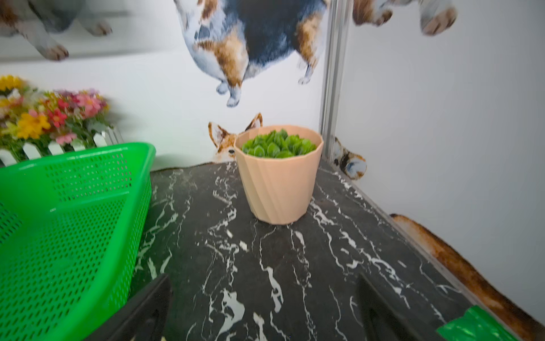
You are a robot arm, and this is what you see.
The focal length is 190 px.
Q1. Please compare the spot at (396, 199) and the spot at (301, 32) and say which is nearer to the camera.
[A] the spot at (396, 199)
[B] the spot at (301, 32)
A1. A

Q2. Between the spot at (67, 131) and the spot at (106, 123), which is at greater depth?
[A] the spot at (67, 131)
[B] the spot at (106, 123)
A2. B

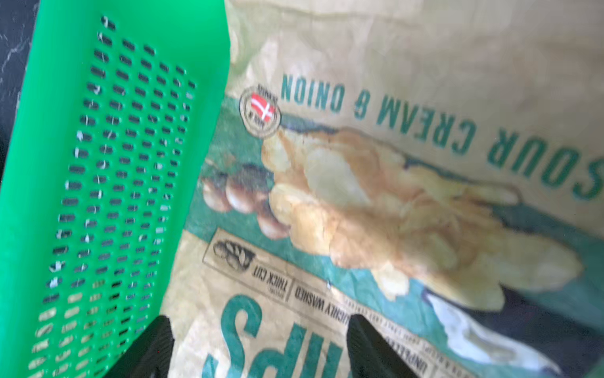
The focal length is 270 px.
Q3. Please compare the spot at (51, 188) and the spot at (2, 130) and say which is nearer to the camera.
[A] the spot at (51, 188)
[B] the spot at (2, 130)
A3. A

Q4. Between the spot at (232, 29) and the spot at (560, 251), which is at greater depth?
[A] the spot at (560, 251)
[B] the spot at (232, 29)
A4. B

